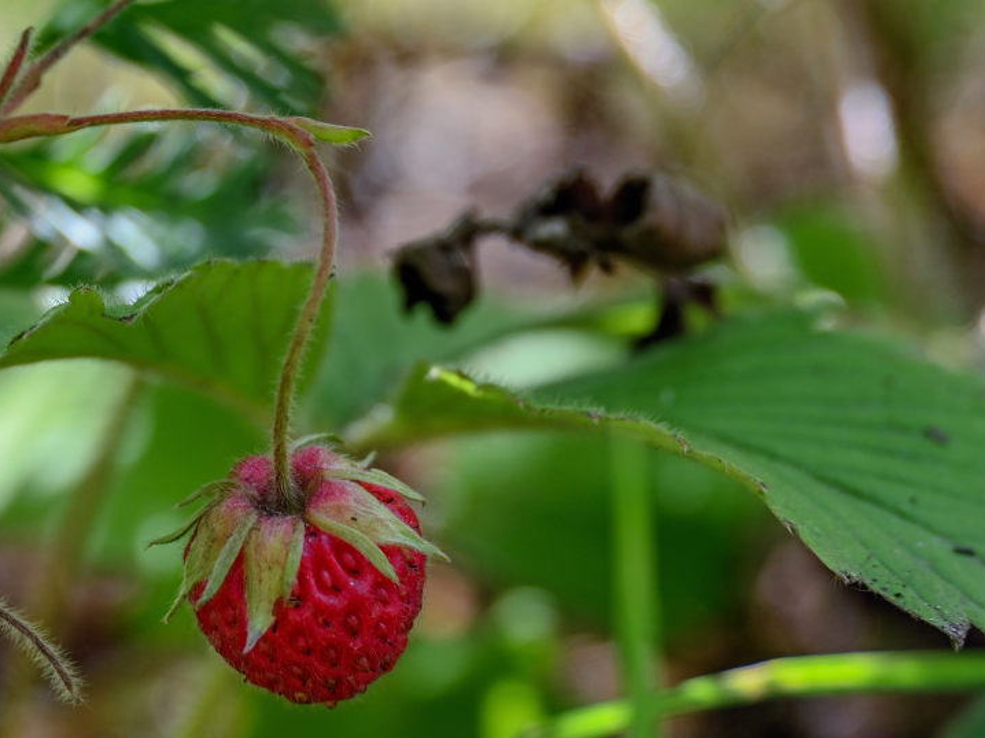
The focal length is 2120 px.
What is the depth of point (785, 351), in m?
0.132
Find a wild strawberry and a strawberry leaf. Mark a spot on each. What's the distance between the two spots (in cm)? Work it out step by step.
Wild strawberry: pixel (306, 575), depth ≈ 10.5 cm
Strawberry leaf: pixel (862, 475), depth ≈ 11.9 cm
Gap across the image ≈ 3.2 cm
Depth gap = 11.9 - 10.5 = 1.4 cm
Straight-line distance = √(gap across the image² + depth gap²) = √(3.2² + 1.4²) = 3.5 cm
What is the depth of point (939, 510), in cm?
11.7
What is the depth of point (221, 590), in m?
0.107
